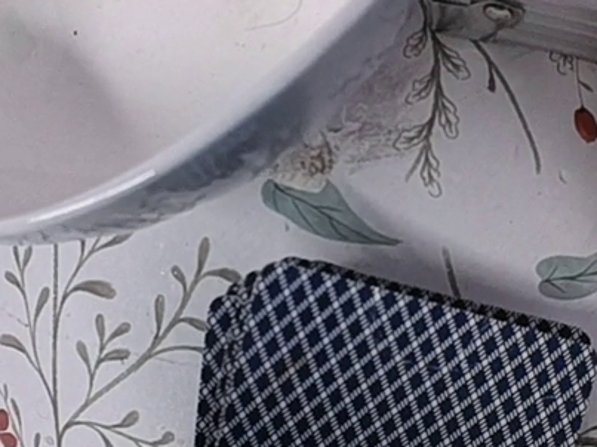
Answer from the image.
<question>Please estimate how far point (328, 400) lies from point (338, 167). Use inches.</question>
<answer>about 2.0 in</answer>
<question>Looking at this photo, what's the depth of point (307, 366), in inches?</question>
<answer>about 3.2 in</answer>
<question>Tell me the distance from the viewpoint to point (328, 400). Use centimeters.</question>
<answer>about 8.1 cm</answer>
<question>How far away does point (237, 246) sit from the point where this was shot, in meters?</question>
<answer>about 0.113 m</answer>
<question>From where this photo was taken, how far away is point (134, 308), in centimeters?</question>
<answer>about 11.7 cm</answer>
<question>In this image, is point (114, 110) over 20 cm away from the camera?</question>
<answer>no</answer>
